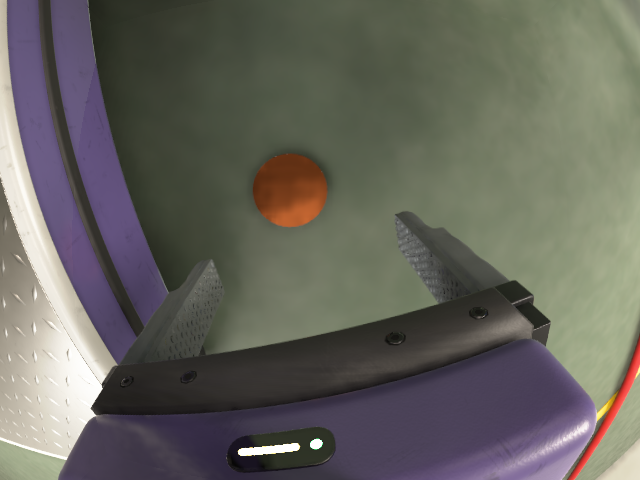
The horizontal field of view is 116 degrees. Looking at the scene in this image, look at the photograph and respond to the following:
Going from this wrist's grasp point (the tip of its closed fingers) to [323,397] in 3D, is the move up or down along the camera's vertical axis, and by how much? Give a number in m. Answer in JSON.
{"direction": "down", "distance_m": 0.023}

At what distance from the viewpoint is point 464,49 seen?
11.40 inches

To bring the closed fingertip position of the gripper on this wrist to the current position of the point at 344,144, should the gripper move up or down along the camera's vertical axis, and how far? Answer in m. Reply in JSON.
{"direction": "up", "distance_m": 0.111}

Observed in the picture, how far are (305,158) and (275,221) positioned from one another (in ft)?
0.250

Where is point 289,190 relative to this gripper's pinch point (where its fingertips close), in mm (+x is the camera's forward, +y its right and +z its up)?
(146, -24, 61)

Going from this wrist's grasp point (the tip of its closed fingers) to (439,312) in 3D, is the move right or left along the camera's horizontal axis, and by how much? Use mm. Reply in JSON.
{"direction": "right", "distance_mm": 37}

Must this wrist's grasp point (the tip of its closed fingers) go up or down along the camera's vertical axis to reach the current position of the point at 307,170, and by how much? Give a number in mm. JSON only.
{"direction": "up", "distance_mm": 82}

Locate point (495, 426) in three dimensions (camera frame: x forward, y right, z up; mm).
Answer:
(38, 27, -29)

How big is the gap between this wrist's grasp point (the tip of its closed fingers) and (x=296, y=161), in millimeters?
164

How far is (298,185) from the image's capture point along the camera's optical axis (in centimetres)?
33.0

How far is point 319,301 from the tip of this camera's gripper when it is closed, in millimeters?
216

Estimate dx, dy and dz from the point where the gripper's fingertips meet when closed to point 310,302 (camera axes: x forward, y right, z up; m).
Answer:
(0.204, -0.003, -0.069)

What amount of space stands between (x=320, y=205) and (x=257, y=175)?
2.95 inches

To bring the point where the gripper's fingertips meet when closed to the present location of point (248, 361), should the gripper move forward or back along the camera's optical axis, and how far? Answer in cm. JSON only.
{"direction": "back", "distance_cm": 11.5}

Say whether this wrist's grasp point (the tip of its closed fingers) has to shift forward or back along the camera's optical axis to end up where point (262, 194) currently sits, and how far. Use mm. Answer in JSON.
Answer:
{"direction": "forward", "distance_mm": 146}

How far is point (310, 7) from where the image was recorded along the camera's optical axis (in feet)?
0.887

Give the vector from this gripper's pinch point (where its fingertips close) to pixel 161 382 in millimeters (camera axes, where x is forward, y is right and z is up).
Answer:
(-118, -32, -27)

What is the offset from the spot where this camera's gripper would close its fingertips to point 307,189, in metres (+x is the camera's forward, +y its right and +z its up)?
(0.147, -0.005, 0.062)

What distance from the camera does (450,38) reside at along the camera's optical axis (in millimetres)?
285

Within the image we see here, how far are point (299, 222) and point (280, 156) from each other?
75 millimetres
